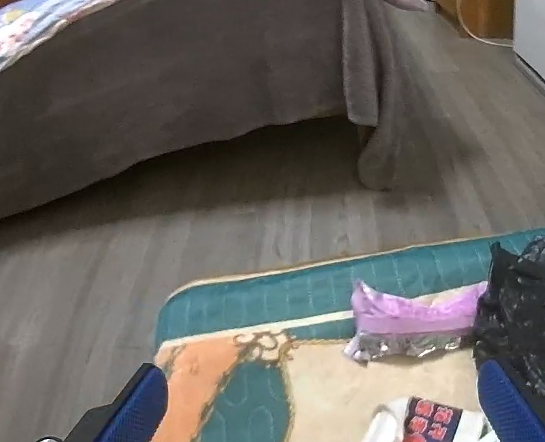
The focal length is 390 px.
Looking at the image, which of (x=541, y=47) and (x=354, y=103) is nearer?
(x=354, y=103)

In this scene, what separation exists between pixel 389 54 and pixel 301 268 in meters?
0.460

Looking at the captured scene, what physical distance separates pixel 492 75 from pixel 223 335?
1174 mm

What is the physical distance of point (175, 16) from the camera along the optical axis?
63.5 cm

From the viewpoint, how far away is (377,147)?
72.3cm

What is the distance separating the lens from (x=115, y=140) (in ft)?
2.672

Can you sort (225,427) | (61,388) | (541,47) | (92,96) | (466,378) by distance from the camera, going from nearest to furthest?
(466,378) → (225,427) → (61,388) → (92,96) → (541,47)

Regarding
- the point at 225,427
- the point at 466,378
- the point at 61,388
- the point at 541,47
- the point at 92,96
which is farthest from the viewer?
the point at 541,47

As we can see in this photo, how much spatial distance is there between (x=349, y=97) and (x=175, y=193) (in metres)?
0.482

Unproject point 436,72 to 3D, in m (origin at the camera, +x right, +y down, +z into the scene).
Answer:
(0.508, -0.490, 1.102)

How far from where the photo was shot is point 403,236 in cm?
65.3

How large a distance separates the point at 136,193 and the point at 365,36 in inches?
26.38

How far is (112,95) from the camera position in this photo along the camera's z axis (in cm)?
74.4

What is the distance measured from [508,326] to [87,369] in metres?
0.669

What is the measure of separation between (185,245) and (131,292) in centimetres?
14.5

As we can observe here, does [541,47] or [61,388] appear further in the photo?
[541,47]

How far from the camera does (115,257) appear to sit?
31.86 inches

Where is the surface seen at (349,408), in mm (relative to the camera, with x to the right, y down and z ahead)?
(53, 134, 251)

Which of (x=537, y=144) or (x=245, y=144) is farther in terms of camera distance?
(x=245, y=144)

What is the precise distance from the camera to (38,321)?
0.737 metres

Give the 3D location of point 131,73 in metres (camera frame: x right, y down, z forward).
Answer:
(-0.292, -0.300, 0.712)

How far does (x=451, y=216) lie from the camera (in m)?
0.658

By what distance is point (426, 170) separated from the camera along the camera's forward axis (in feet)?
2.509
